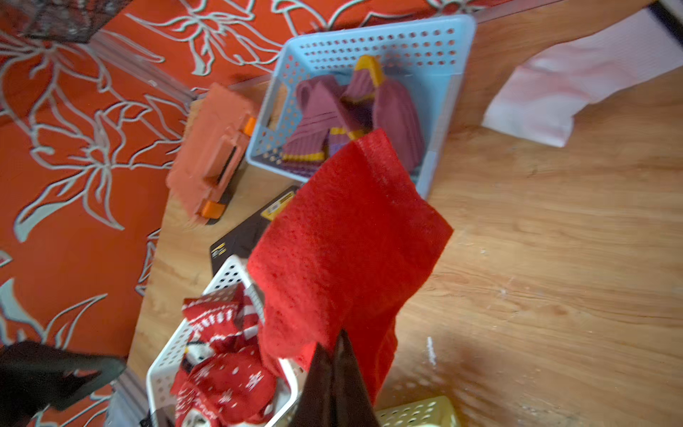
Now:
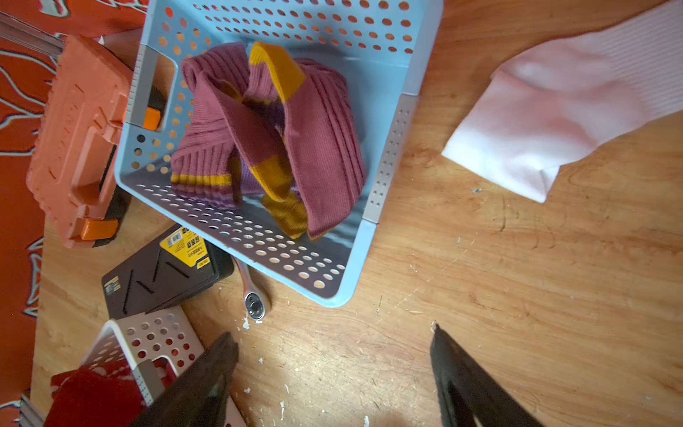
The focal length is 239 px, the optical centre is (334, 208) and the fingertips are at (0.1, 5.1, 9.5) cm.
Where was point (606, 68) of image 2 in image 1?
[598, 55]
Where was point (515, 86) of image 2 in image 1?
[531, 72]
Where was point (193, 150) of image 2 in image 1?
[301, 136]
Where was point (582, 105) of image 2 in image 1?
[583, 78]
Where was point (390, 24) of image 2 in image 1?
[440, 44]
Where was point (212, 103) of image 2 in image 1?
[321, 101]
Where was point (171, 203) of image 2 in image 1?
[286, 169]
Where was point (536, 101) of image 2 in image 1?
[547, 79]
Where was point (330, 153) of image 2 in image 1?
[400, 125]
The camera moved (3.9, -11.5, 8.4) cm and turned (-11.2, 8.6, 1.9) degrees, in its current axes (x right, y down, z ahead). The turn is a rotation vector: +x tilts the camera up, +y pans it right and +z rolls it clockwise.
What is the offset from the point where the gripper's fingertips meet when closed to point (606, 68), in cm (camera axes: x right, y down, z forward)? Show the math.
Same point in image 1: (598, 55)
Lens distortion: small, but non-square pixels can throw off triangulation
Depth by eye ≈ 17.4 cm
Right of the camera ≈ 19.9 cm
Down from the camera ≈ -9.4 cm
Offset = (right, down, depth) − fingertips = (19.9, -9.4, 17.4) − (0.1, 5.1, 9.5) = (19.8, -14.5, 7.9) cm
Would closing now pinch that exact spot? no
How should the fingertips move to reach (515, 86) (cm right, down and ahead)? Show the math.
Same point in image 1: (531, 72)
Lens distortion: small, but non-square pixels can throw off triangulation
Depth by eye ≈ 17.9 cm
Right of the camera ≈ 13.7 cm
Down from the camera ≈ -8.5 cm
Offset = (right, down, depth) − fingertips = (13.7, -8.5, 17.9) − (0.1, 5.1, 9.5) = (13.6, -13.6, 8.4) cm
Would closing now pinch that exact spot? no
